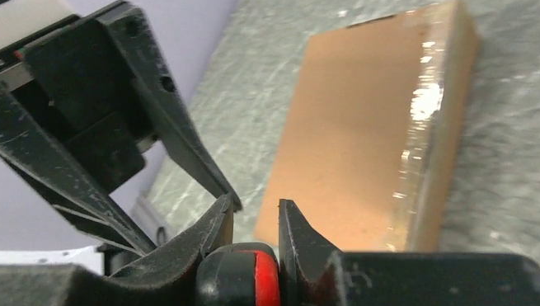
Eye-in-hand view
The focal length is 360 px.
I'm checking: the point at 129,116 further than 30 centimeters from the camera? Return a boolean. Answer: False
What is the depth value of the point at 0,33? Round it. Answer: Around 17 centimeters.
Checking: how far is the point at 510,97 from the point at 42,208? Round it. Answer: About 76 centimeters.
